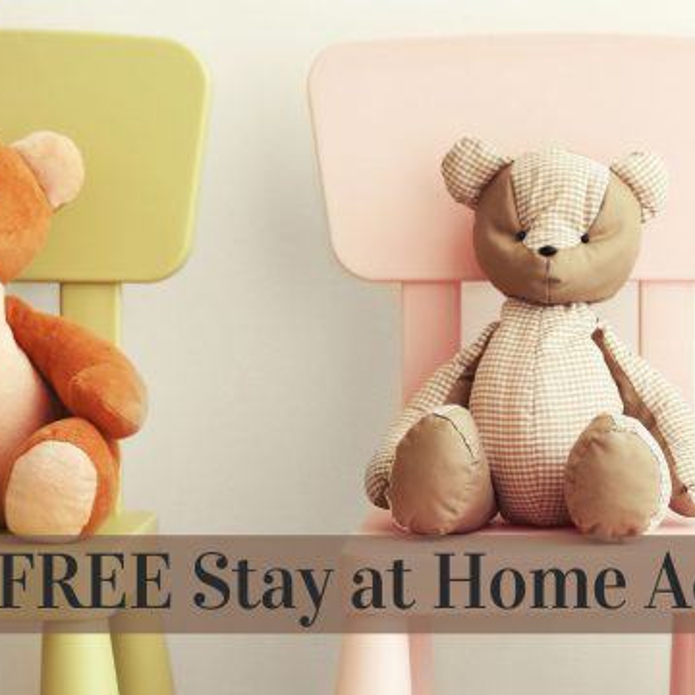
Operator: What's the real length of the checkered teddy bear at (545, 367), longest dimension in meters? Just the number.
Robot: 0.27
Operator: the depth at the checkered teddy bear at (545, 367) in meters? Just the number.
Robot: 1.94
